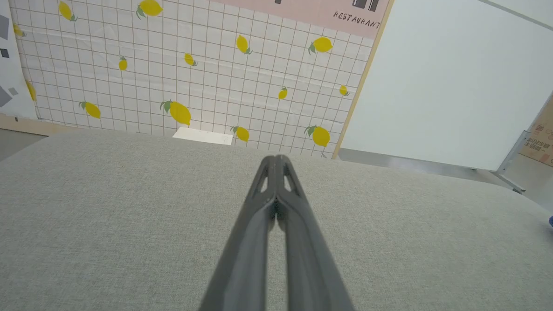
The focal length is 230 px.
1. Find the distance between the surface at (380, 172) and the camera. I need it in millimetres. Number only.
478
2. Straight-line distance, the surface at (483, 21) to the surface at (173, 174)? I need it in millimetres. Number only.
1348
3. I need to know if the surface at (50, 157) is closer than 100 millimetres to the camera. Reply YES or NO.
NO
